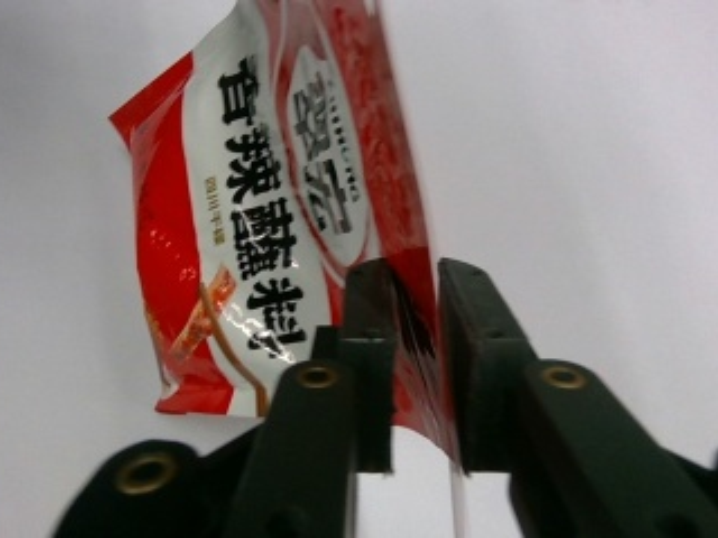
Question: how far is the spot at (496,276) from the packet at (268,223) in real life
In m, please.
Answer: 0.132 meters

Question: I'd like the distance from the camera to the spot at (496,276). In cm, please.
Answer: 25.3 centimeters

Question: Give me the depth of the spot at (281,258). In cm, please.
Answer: 17.2 centimeters

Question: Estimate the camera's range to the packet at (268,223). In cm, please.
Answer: 17.4 centimeters

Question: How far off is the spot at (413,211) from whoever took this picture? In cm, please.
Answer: 9.3 centimeters

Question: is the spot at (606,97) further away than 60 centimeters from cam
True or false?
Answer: false

